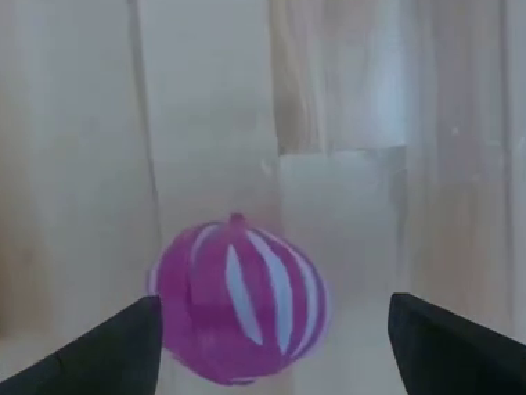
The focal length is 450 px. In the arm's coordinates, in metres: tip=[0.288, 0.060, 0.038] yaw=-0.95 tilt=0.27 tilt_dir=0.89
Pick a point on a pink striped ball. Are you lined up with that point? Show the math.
Pink striped ball: at (240, 287)
Where the gripper would land: (278, 307)
Offset right in the picture: about -0.010 m
Offset up in the picture: about 0.006 m
Picture right, in the arm's axes = (cos(yaw), sin(yaw)) = (cos(-0.95), sin(-0.95)) = (0.582, -0.813)
Picture up, in the arm's axes = (-sin(yaw), cos(yaw)) = (0.813, 0.582)
Move = offset right * picture right + offset up * picture up = -0.010 * (0.582, -0.813) + 0.006 * (0.813, 0.582) = (-0.001, 0.012) m
Goal = tip + move = (0.288, 0.060) + (-0.001, 0.012) = (0.287, 0.072) m
Length of the move = sqrt((-0.001)^2 + 0.012^2) = 0.012 m
Lined up (within 0.02 m)? 0.012 < 0.02, so yes
